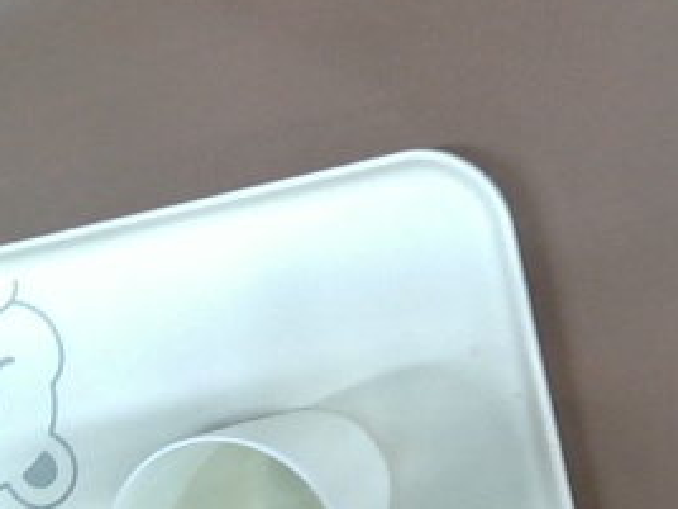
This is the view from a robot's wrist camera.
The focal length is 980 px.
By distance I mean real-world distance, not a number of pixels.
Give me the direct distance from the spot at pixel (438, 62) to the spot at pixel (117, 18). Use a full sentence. Going straight from the spot at pixel (438, 62) to the spot at pixel (117, 18) covers 12.7 centimetres.
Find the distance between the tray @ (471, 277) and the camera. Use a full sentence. From the viewpoint of this photo, the tray @ (471, 277) is 35.3 centimetres away.
